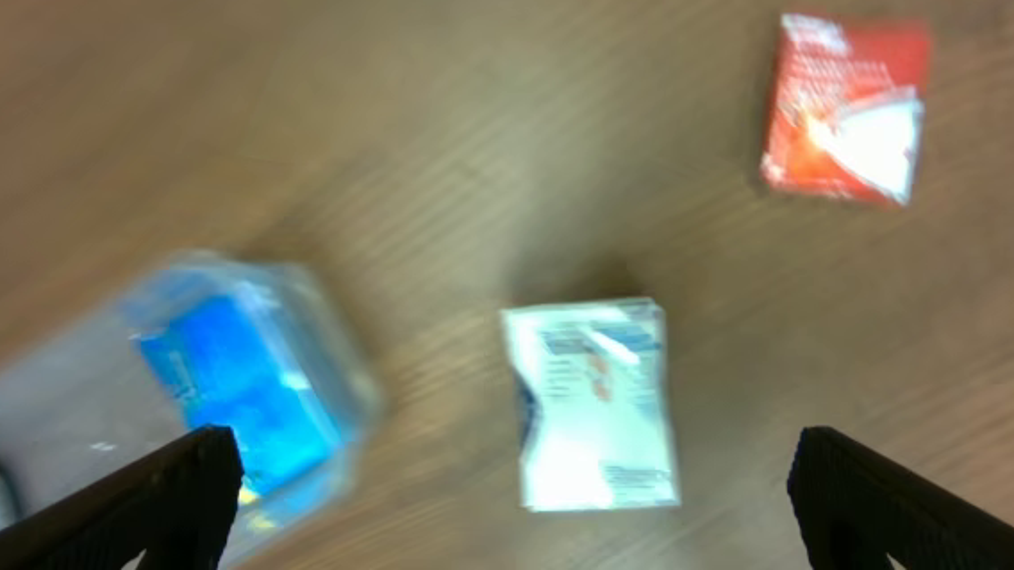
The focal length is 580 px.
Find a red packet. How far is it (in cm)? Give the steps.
Pixel: (847, 108)
Endpoints: (835, 195), (855, 25)
Apparent size = sqrt((855 - 835)^2 + (195 - 25)^2) = 171 px
Actual size: about 8.6 cm
Depth = focal length * actual size / apparent size = 580 * 8.6 / 171 = 29.2 cm
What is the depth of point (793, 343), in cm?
32.8
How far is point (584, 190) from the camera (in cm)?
33.5
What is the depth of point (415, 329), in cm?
35.0
